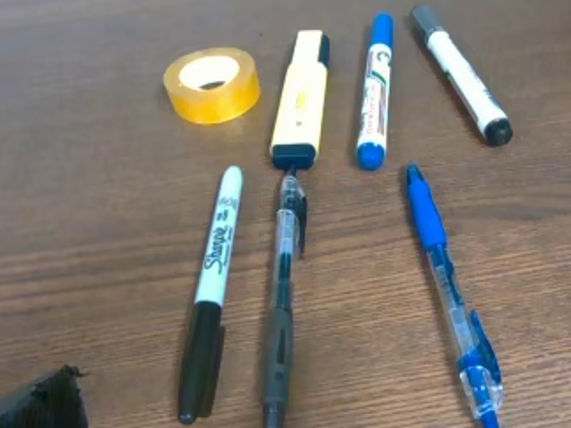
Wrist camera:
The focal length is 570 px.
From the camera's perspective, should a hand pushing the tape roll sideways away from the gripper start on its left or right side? right
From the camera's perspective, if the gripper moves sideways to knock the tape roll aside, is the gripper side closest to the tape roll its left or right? left
